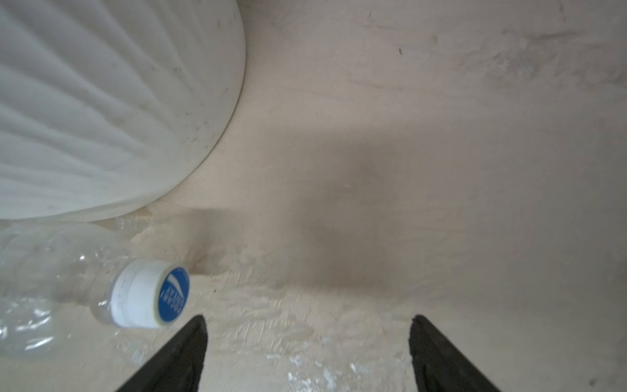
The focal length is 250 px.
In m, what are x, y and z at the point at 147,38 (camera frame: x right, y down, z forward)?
(-0.062, -0.055, 0.092)

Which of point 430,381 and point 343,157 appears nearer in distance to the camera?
point 430,381

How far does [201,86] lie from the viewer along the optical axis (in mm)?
129

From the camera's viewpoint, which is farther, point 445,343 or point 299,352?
point 299,352

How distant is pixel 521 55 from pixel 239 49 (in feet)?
0.619

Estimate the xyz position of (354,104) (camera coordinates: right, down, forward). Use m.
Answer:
(0.028, -0.059, 0.170)

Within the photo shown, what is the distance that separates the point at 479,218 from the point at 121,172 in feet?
0.649

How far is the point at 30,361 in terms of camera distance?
0.154 metres

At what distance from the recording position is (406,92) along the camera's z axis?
0.554ft

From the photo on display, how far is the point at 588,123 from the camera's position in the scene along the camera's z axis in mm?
157

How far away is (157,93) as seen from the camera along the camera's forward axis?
0.105m

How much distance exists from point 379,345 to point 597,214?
0.146 metres

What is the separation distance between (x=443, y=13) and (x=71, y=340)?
1.065 ft

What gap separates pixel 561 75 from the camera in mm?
164

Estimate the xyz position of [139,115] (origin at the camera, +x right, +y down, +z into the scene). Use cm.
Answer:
(-7.4, -3.2, 10.4)

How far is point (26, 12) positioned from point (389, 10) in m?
0.195

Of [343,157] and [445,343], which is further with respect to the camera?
[343,157]

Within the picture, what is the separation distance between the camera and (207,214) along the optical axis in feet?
0.536

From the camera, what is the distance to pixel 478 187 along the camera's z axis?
0.154m

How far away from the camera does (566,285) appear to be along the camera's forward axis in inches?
5.56

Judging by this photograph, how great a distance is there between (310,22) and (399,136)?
0.106 m
